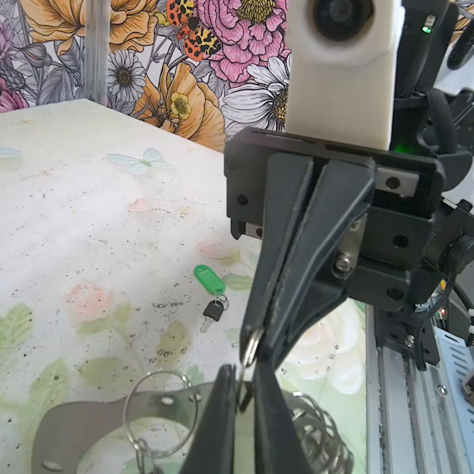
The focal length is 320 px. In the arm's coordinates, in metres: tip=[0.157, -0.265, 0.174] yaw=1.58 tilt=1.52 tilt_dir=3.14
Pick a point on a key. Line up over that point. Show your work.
Key: at (212, 313)
Going straight down, the gripper lands: below the picture
Gap right in the picture ~ 0.009 m
Gap up in the picture ~ 0.183 m
Picture right, in the arm's axes = (cos(yaw), sin(yaw)) = (cos(1.58), sin(1.58)) = (-0.009, 1.000)
Picture up, in the arm's axes = (-sin(yaw), cos(yaw)) = (-1.000, -0.009)
Move = gap right * picture right + gap up * picture up = 0.009 * (-0.009, 1.000) + 0.183 * (-1.000, -0.009) = (-0.183, 0.007) m
Goal = tip + move = (0.157, -0.265) + (-0.183, 0.007) = (-0.026, -0.258) m
Distance to move = sqrt((-0.183)**2 + 0.007**2) = 0.183 m
Lined up to begin with (within 0.02 m)? 0.183 >= 0.02, so no
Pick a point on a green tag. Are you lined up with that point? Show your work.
Green tag: at (206, 276)
Going straight down, the gripper lands: below the picture
Gap right in the picture ~ -0.004 m
Gap up in the picture ~ 0.236 m
Picture right, in the arm's axes = (cos(yaw), sin(yaw)) = (cos(1.58), sin(1.58)) = (-0.009, 1.000)
Picture up, in the arm's axes = (-sin(yaw), cos(yaw)) = (-1.000, -0.009)
Move = gap right * picture right + gap up * picture up = -0.004 * (-0.009, 1.000) + 0.236 * (-1.000, -0.009) = (-0.236, -0.006) m
Goal = tip + move = (0.157, -0.265) + (-0.236, -0.006) = (-0.079, -0.271) m
Distance to move = sqrt((-0.236)**2 + (-0.006)**2) = 0.236 m
Lined up (within 0.02 m)? 0.236 >= 0.02, so no
